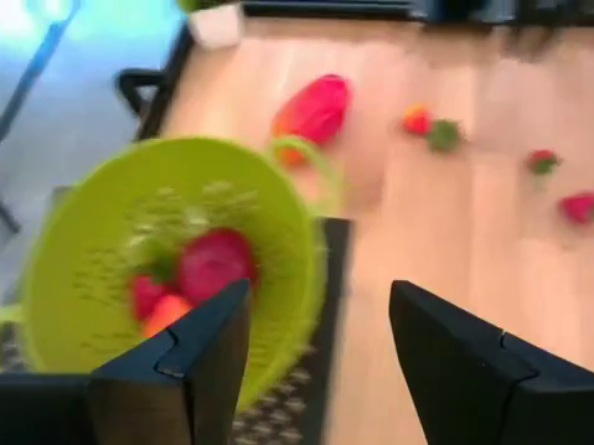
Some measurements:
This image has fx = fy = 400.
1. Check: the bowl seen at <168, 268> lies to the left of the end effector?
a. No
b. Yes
b
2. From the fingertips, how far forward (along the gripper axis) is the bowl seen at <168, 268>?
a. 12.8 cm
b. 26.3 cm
a
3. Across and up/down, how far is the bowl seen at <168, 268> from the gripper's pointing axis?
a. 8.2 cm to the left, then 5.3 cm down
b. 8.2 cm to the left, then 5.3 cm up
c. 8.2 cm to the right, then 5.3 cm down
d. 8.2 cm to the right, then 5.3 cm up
a
